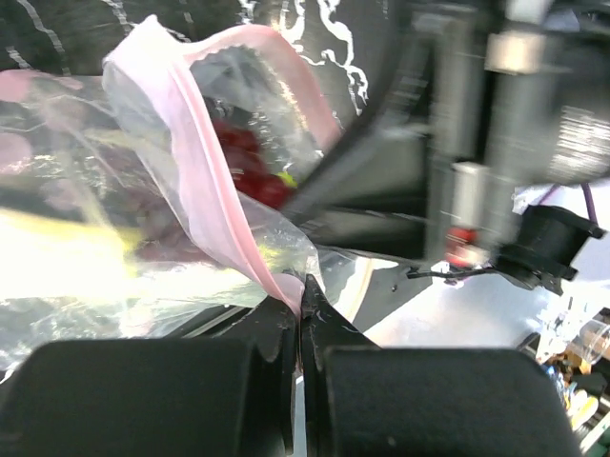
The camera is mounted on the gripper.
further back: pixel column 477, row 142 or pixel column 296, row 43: Pixel column 296, row 43
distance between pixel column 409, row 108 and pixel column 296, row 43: 205 millimetres
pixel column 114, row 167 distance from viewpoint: 223 millimetres
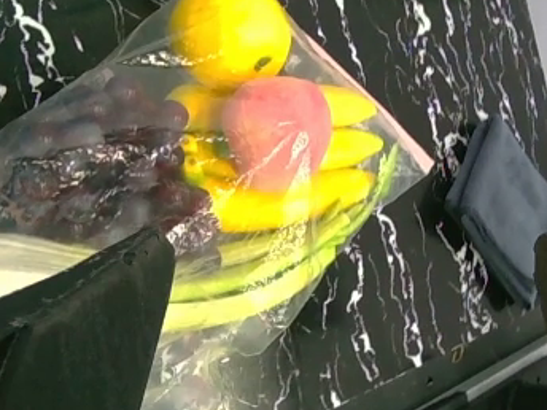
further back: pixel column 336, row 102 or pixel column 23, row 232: Pixel column 336, row 102
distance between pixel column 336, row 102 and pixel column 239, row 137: 100 millimetres
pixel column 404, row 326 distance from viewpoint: 566 millimetres
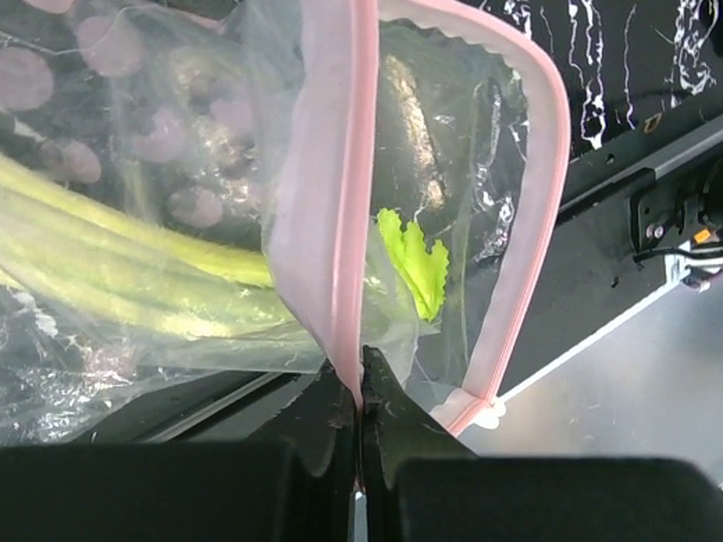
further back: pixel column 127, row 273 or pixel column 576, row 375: Pixel column 576, row 375
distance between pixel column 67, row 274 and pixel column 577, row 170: 350 millimetres
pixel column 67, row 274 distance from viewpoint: 263 millimetres
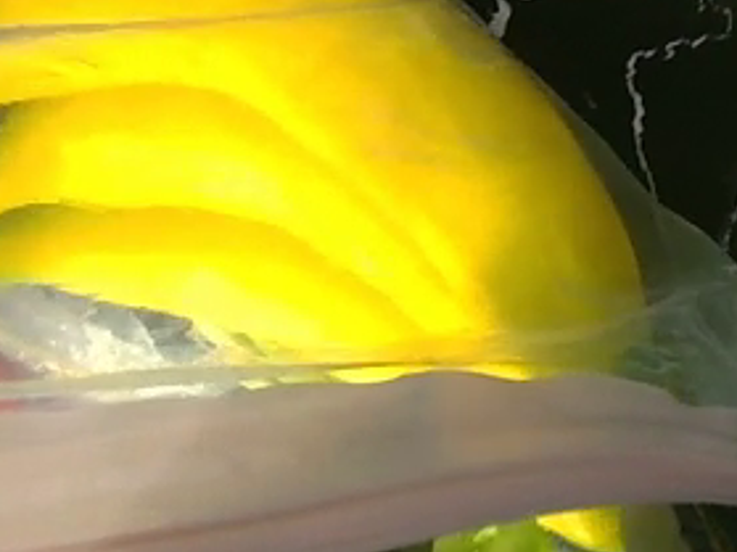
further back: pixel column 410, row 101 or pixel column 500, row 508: Pixel column 410, row 101
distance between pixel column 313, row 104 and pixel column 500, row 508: 74 millimetres
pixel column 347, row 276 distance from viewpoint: 156 millimetres
